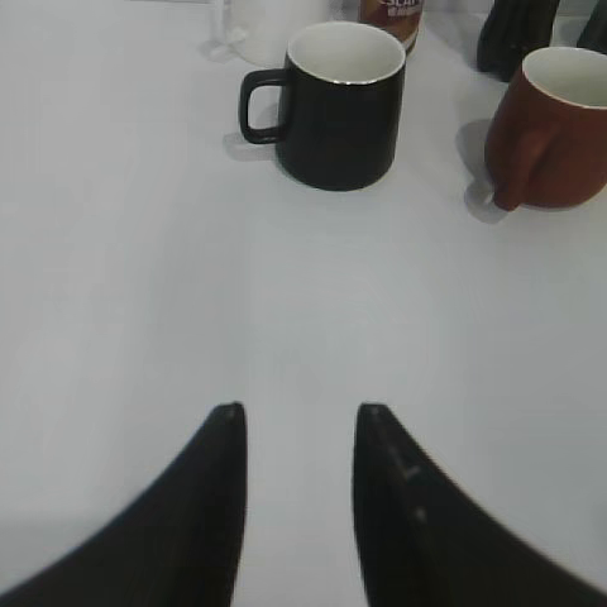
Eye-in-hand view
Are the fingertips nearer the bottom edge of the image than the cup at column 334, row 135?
yes
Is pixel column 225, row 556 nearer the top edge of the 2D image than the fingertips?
no
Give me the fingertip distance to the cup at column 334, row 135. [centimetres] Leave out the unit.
31.9
